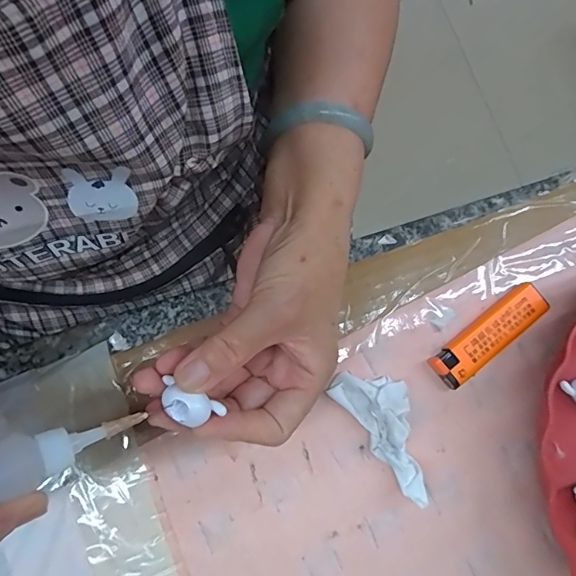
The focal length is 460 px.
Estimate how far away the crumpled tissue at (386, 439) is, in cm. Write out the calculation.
Opposite edges: (333, 378), (428, 502)
Real span ≈ 9.2 cm
Apparent span = √((428 - 333)² + (502 - 378)²) = 156 px
Distance = focal length × real span / apparent span = 460 × 9.2 / 156 = 27.1 cm
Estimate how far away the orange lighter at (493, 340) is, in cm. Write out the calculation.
Opposite edges: (439, 377), (539, 292)
Real span ≈ 8.1 cm
Apparent span = √((539 - 439)² + (377 - 292)²) = 131 px
Distance = focal length × real span / apparent span = 460 × 8.1 / 131 = 28.4 cm
